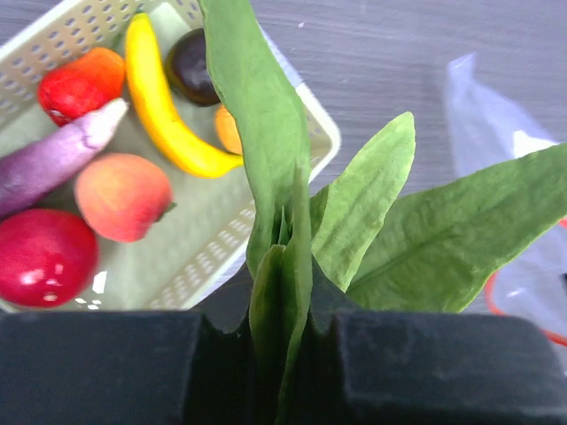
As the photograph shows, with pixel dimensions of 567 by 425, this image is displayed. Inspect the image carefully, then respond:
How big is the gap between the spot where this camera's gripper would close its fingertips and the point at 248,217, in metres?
0.176

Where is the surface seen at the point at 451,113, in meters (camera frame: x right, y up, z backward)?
(0.217, 0.131, -0.448)

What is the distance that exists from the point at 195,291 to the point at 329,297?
19.9 centimetres

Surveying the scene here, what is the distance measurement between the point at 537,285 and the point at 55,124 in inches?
26.36

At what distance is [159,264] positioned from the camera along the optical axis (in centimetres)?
33.7

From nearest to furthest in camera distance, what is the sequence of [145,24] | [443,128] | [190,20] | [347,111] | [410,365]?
[410,365], [145,24], [190,20], [347,111], [443,128]

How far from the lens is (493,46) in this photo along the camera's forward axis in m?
0.462

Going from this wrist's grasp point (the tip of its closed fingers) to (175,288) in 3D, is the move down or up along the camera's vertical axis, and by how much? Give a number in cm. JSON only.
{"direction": "down", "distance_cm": 4.9}

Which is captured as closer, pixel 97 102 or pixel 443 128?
pixel 97 102

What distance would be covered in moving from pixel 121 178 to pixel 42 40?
10.5 centimetres

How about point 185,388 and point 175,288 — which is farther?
point 175,288

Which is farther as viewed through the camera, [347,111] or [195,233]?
[347,111]

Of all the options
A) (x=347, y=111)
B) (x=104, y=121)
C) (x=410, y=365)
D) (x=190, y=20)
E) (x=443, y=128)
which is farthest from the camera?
(x=443, y=128)

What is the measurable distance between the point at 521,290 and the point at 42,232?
61.6cm

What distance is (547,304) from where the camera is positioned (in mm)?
550

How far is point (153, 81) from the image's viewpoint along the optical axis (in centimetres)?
28.8

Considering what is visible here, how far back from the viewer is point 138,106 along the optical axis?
0.961 ft

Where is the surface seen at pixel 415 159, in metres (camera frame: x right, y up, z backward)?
(0.165, 0.069, -0.436)

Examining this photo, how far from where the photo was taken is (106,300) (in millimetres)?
322

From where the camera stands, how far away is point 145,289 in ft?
1.106

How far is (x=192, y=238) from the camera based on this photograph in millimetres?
345

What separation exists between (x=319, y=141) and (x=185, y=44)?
0.138 m

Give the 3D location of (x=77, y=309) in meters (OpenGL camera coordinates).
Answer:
(-0.188, -0.087, -0.313)

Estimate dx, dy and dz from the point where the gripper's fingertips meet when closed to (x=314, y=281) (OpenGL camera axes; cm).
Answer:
(1.1, -0.3, 4.7)

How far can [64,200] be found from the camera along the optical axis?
299 mm

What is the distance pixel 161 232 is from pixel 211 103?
131mm

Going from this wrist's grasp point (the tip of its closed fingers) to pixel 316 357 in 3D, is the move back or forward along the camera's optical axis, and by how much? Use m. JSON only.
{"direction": "back", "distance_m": 0.098}
